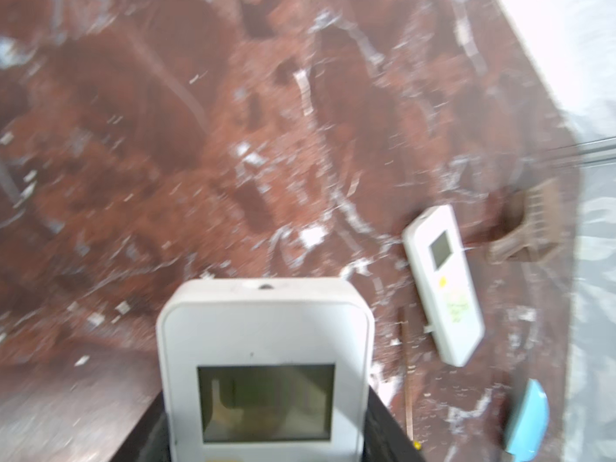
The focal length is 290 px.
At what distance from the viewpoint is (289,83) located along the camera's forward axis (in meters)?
0.194

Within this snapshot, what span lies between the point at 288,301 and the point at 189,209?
102mm

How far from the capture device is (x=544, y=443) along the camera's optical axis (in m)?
0.454

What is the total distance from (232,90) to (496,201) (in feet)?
1.126

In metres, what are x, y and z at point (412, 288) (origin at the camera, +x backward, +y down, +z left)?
(-0.273, 0.048, -0.090)

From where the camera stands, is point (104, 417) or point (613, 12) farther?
point (613, 12)

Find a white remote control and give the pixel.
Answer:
(263, 381)

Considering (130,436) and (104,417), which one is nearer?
(130,436)

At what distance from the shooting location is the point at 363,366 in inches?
3.02

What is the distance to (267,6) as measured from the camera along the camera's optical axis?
185 millimetres

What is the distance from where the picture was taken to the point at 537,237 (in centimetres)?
43.7

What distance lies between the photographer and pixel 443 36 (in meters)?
0.318

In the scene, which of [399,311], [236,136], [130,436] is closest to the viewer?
[130,436]

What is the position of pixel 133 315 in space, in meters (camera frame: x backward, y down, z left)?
(-0.131, 0.038, 0.084)

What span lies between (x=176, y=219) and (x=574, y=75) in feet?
2.150

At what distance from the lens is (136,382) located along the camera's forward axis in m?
0.130

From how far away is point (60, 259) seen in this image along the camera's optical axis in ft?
0.372

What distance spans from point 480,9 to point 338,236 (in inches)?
13.32
